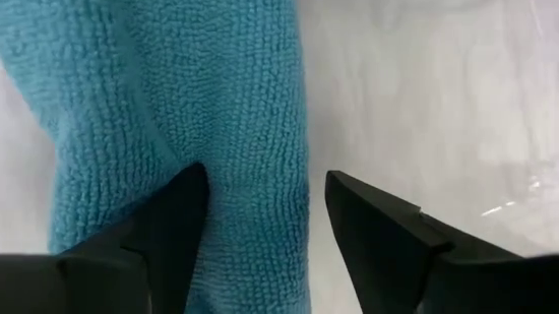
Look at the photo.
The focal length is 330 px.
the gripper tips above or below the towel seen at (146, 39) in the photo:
Below
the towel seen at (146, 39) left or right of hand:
Left
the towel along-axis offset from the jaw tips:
10 millimetres
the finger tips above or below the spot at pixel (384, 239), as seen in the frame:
Above
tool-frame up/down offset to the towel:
48 millimetres up
